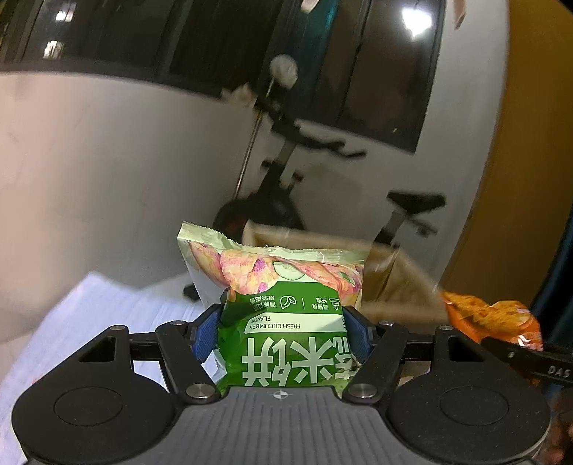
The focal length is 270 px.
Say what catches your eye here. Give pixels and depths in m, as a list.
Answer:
- green snack bag (283, 323): 0.120 m

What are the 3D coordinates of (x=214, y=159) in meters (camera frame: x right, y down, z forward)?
(-0.382, -0.390, 1.386)

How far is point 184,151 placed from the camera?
119.7cm

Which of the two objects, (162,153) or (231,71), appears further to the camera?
(231,71)

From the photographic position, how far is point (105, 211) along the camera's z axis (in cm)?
93.5

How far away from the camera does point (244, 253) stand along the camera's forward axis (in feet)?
0.497

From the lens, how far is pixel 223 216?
144.4cm

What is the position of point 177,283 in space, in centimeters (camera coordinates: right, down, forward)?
(-60.8, 28.0, 143.0)

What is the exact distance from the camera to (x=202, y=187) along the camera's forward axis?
1.381 metres

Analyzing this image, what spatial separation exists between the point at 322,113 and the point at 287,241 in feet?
4.437

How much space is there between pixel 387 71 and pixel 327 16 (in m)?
0.701

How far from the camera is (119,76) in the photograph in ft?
2.811

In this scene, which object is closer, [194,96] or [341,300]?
[341,300]

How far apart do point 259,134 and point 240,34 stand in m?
0.673

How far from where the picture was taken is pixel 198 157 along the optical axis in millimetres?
1291

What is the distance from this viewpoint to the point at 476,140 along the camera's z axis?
3.354 ft

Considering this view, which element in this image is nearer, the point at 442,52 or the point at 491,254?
the point at 491,254

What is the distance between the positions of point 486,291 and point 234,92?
5.033ft
